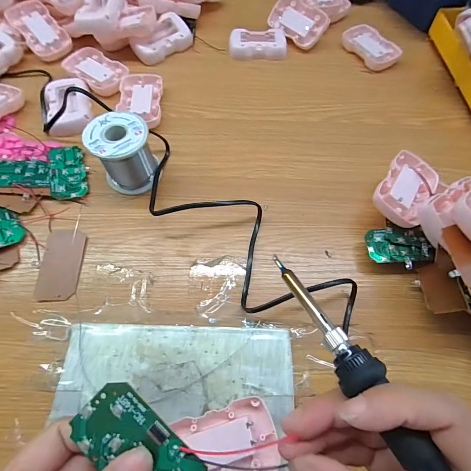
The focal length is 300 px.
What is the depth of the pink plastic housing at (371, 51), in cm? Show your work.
Opposite edges: (348, 28), (392, 65)
Physical size ≈ 8.9 cm
Apparent size = √((392 − 348)² + (65 − 28)²) = 57 px
Distance = focal length × physical size / apparent size = 300 × 8.9 / 57 = 46.8 cm
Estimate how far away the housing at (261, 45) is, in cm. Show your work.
Opposite edges: (228, 44), (286, 44)
Physical size ≈ 8.9 cm
Apparent size = 286 − 228 = 58 px
Distance = focal length × physical size / apparent size = 300 × 8.9 / 58 = 46.0 cm
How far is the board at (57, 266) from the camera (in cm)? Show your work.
Opposite edges: (69, 229), (52, 301)
Physical size ≈ 7.5 cm
Apparent size = √((69 − 52)² + (301 − 229)²) = 74 px
Distance = focal length × physical size / apparent size = 300 × 7.5 / 74 = 30.4 cm
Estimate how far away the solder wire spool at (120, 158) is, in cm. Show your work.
Opposite edges: (123, 112), (123, 194)
Physical size ≈ 9.0 cm
Apparent size = 194 − 112 = 82 px
Distance = focal length × physical size / apparent size = 300 × 9.0 / 82 = 32.9 cm
